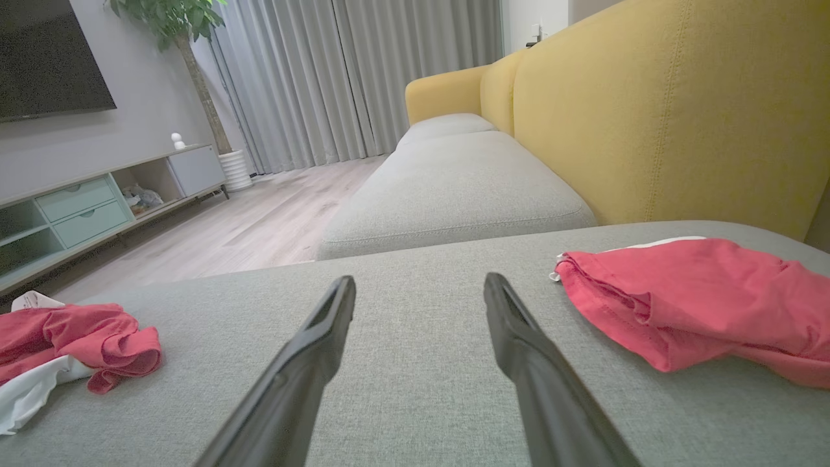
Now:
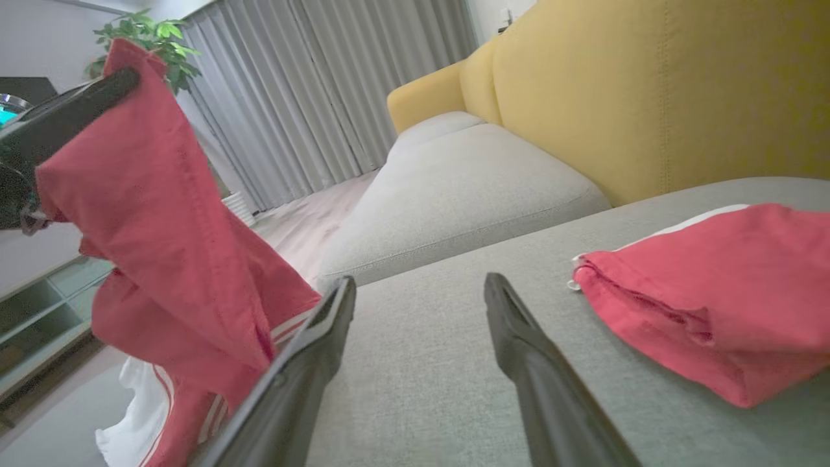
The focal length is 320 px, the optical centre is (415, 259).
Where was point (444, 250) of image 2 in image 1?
[443, 237]
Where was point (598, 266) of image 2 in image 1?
[576, 261]
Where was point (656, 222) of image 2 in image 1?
[632, 241]
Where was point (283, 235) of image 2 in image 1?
[278, 202]
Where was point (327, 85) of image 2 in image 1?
[348, 62]
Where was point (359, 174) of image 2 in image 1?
[364, 156]
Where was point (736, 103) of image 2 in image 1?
[722, 155]
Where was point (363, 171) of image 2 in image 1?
[369, 154]
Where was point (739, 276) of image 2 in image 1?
[682, 284]
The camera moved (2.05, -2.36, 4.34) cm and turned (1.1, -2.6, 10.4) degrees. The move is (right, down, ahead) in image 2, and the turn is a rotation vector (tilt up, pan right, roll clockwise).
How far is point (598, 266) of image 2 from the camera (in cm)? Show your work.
In image 1: (576, 261)
Lens distortion: small
Without the rotation = (576, 261) rotated by (-1.1, 2.6, -10.4) degrees = (593, 236)
Parallax in y = 236 - 266 = -30 px
Pixels from centre = 236 - 259 = -23 px
Depth = (focal length * move down - pixels from centre * move ahead) / parallax = (320 * (-2.36) - (-23) * 4.34) / (-30) = (-755.2 - (-99.82)) / (-30) = -655.38 / (-30) = 21.8 cm
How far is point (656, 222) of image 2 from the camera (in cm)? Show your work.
In image 1: (632, 241)
Lens distortion: small
Without the rotation = (632, 241) rotated by (-1.1, 2.6, -10.4) degrees = (647, 205)
Parallax in y = 205 - 222 = -17 px
Pixels from centre = 205 - 259 = -54 px
Depth = (focal length * move down - pixels from centre * move ahead) / parallax = (320 * (-2.36) - (-54) * 4.34) / (-17) = (-755.2 - (-234.36)) / (-17) = -520.84 / (-17) = 30.6 cm
